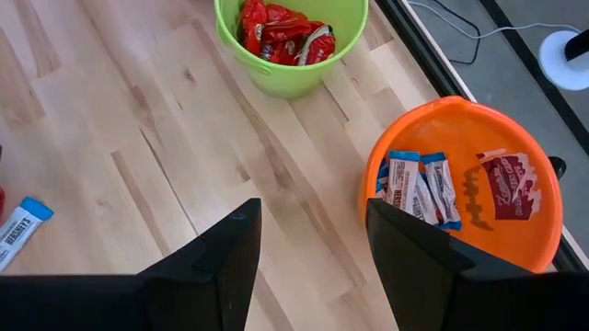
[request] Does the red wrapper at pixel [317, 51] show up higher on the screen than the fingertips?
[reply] Yes.
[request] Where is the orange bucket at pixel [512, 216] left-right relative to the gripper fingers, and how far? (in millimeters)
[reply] 196 mm right to line up with the orange bucket at pixel [512, 216].
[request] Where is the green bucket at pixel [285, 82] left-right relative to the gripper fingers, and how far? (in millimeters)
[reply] 19 mm left to line up with the green bucket at pixel [285, 82].
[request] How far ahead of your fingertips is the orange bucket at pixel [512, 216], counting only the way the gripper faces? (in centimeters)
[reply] 15.0 cm more.
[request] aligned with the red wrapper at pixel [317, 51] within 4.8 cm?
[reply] no
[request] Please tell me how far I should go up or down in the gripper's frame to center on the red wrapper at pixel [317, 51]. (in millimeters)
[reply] The TCP, moving up or down in the gripper frame to center on the red wrapper at pixel [317, 51], needs to go 57 mm up.
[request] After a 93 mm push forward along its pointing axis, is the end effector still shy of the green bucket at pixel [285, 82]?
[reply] yes
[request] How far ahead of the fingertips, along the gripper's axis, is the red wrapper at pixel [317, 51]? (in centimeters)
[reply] 29.0 cm more.
